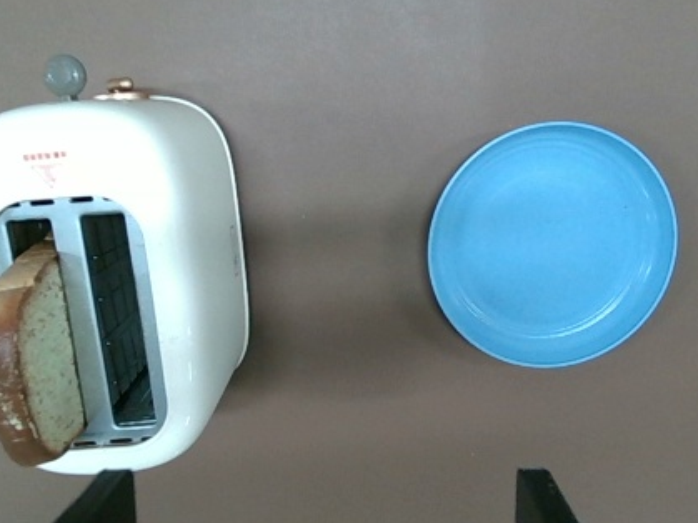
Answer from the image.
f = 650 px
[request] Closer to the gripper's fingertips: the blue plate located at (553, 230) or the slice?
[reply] the slice
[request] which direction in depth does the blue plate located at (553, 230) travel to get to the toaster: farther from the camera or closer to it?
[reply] closer
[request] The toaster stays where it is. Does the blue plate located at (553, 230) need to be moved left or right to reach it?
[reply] left
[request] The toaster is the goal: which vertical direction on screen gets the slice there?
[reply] up
